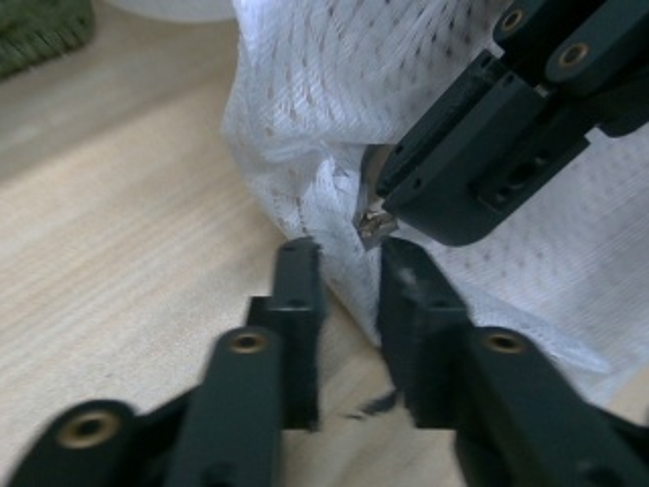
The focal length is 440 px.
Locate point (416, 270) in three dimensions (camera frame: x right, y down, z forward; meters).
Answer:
(0.017, 0.005, 0.081)

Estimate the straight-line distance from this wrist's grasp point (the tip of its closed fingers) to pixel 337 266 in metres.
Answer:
0.020

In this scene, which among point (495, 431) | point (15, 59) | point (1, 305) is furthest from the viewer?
point (15, 59)

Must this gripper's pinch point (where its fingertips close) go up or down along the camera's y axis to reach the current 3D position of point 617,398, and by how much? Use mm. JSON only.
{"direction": "down", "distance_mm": 31}

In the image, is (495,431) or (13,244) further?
(13,244)

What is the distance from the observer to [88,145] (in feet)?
0.426

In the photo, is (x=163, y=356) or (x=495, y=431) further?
(x=163, y=356)

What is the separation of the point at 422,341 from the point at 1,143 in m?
0.131

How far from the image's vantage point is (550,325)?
0.381 feet

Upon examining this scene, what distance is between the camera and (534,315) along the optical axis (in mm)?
124

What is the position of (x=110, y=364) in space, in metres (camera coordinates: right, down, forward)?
(-0.051, 0.029, 0.103)

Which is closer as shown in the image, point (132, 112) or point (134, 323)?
point (134, 323)

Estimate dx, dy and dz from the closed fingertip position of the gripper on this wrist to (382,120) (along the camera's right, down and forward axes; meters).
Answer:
(0.009, -0.041, 0.006)

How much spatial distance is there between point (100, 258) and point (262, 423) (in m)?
0.084

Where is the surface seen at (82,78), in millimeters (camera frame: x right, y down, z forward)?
(-79, -54, 141)

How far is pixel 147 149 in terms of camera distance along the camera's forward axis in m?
0.132

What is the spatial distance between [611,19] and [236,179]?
97 mm

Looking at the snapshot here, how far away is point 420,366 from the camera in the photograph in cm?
7.1

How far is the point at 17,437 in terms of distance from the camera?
0.305 feet

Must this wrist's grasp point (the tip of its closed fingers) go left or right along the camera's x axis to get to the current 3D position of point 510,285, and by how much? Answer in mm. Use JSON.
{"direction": "right", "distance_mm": 49}

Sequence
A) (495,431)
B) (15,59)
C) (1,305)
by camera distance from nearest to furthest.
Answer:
(495,431)
(1,305)
(15,59)

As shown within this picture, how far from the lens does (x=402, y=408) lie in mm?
110

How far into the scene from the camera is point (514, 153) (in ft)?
0.255

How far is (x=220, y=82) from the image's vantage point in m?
0.150

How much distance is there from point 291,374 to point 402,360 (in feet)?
0.064

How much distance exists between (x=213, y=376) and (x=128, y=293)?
64 millimetres

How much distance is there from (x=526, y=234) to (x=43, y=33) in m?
0.162
